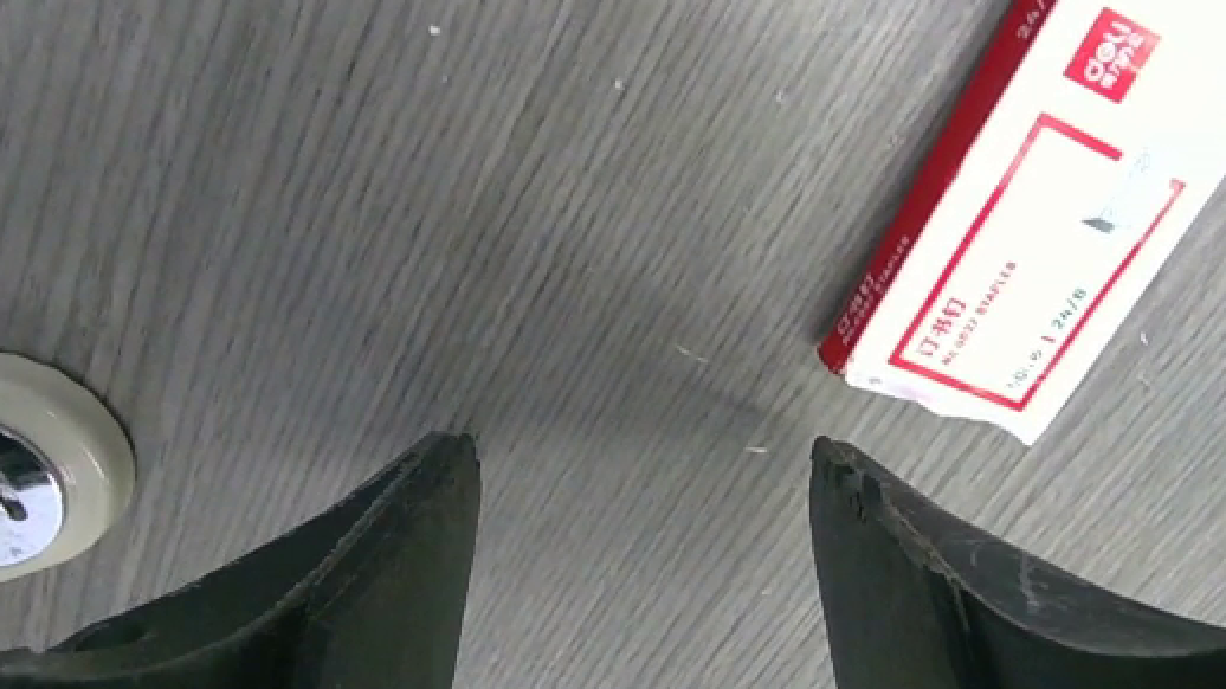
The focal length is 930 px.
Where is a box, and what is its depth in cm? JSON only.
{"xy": [1139, 58], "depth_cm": 12.5}
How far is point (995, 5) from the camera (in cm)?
13.1
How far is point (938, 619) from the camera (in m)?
0.084
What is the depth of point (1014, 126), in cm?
12.8
